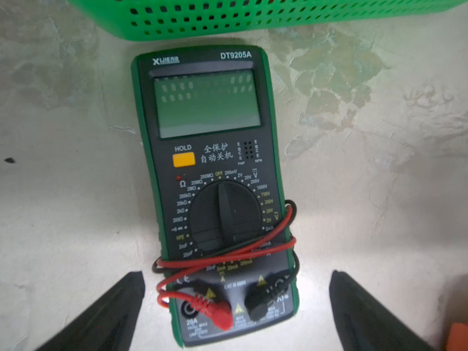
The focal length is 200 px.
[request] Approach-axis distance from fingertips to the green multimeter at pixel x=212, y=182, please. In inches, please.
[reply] The green multimeter at pixel x=212, y=182: 1.4 in.
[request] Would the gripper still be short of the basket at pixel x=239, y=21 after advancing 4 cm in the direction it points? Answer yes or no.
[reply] yes
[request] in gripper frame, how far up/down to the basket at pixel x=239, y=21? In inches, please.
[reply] Move 4.4 in up.
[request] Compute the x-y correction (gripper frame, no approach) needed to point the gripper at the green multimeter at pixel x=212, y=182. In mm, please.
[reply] Go 16 mm left and 31 mm up.
